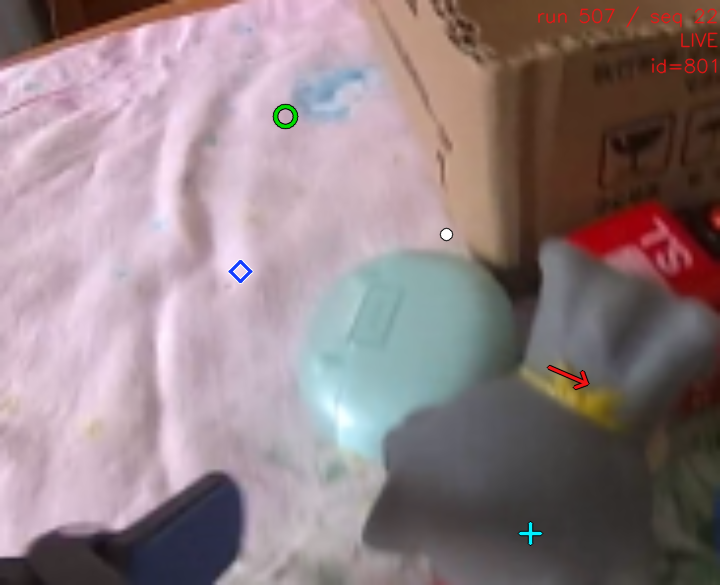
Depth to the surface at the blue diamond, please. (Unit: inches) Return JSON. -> {"estimate_in": 9.2}
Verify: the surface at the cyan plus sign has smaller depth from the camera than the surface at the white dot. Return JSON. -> {"estimate": true}
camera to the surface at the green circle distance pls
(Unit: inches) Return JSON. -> {"estimate_in": 11.1}
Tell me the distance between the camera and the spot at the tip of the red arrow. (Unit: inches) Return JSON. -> {"estimate_in": 5.3}
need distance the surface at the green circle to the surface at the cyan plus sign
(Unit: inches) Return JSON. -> {"estimate_in": 7.5}
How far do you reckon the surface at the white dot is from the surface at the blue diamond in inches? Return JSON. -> {"estimate_in": 2.4}
